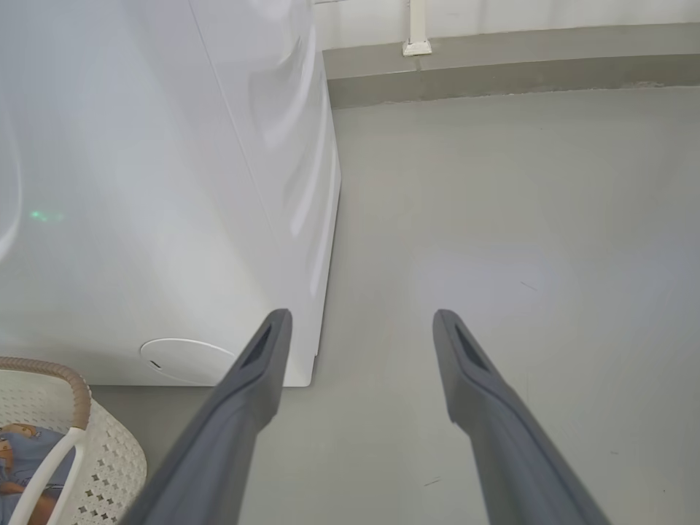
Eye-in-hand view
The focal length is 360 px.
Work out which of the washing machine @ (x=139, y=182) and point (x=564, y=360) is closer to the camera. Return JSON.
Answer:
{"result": "washing machine @ (x=139, y=182)"}
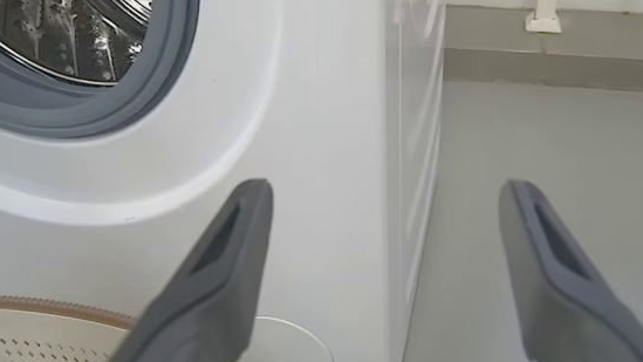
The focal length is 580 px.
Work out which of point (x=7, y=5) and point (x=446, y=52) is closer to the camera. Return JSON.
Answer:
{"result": "point (x=7, y=5)"}
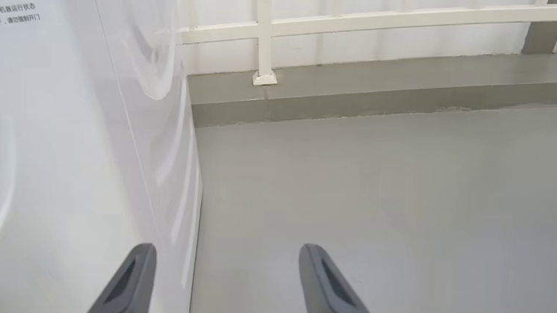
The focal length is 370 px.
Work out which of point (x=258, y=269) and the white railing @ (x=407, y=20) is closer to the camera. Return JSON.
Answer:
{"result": "point (x=258, y=269)"}
